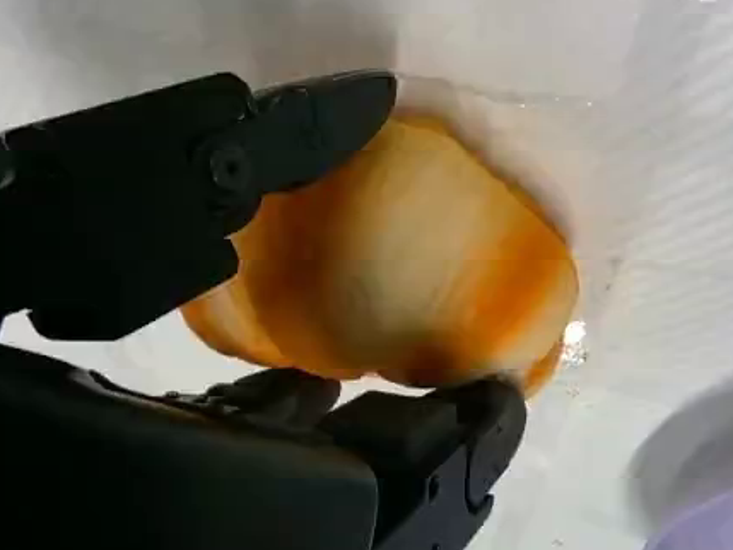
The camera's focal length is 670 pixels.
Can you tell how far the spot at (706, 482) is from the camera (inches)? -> About 7.2in.
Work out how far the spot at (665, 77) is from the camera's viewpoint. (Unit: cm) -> About 13.1cm.
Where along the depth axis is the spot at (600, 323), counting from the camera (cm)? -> About 18.0cm.
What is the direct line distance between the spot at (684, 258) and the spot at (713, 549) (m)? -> About 0.130m.
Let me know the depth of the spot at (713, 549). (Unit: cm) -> About 22.5cm.
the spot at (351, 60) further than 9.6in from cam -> No.
